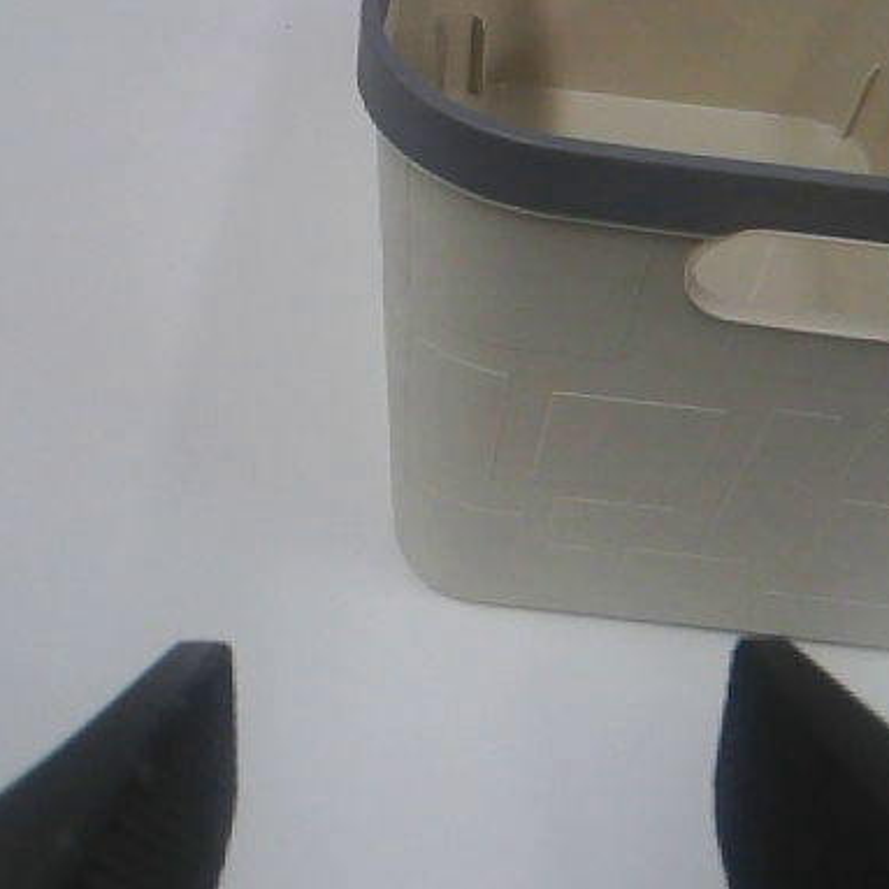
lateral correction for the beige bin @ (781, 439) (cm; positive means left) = -8.5
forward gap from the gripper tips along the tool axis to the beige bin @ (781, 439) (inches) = 7.4
